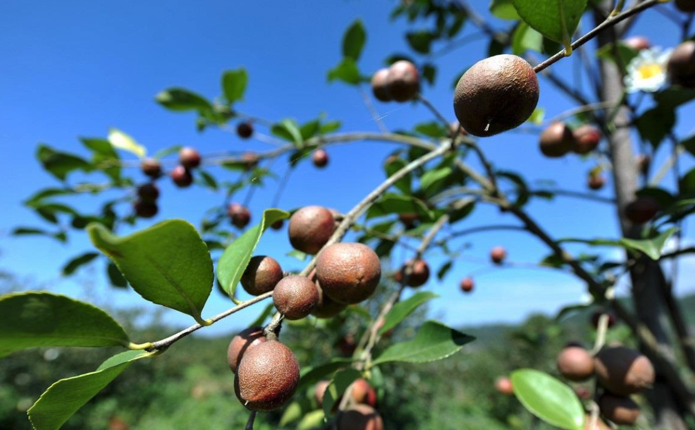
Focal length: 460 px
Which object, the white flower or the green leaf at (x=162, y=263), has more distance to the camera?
the white flower

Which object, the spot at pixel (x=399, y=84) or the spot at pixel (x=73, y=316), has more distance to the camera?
the spot at pixel (x=399, y=84)

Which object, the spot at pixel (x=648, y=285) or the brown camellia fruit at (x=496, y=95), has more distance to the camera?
the spot at pixel (x=648, y=285)

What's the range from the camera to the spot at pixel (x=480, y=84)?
16.0cm

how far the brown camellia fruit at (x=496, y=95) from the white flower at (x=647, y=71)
43.7cm

